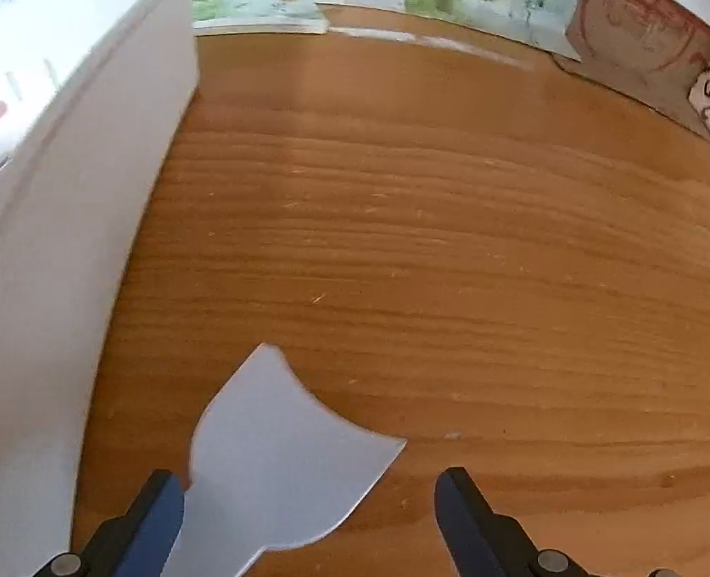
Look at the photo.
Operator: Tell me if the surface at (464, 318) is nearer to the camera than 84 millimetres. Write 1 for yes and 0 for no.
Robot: 0
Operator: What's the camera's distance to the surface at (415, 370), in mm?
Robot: It's 155 millimetres away.
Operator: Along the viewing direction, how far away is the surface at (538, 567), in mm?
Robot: Close to 60 millimetres.
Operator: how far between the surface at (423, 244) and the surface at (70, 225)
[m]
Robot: It's about 0.138 metres.
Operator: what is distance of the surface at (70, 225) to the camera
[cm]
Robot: 11.5 centimetres.
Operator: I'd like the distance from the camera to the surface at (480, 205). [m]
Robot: 0.200 metres.
